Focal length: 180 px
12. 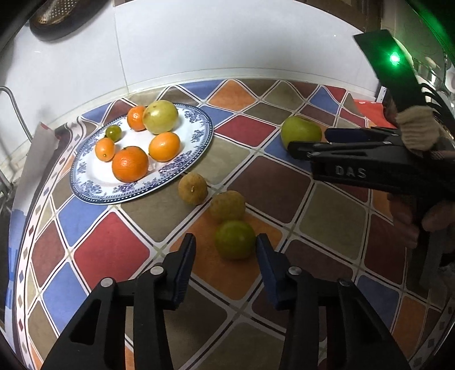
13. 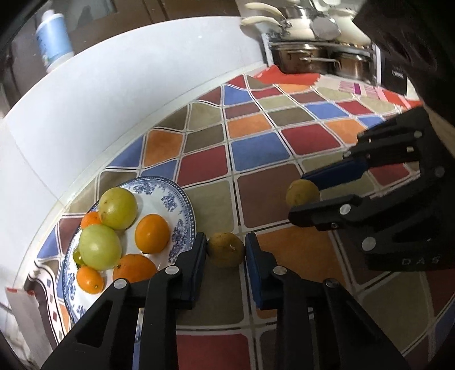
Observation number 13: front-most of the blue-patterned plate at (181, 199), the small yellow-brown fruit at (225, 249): The small yellow-brown fruit.
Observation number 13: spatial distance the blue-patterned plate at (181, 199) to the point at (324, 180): 13 centimetres.
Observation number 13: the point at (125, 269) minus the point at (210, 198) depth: -8 centimetres.
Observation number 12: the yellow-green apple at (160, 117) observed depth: 20 centimetres.
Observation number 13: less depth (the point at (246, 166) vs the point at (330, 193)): The point at (330, 193).
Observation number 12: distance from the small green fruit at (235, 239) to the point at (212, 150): 12 centimetres.
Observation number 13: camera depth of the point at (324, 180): 12 centimetres.
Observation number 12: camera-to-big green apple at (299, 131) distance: 17 centimetres.
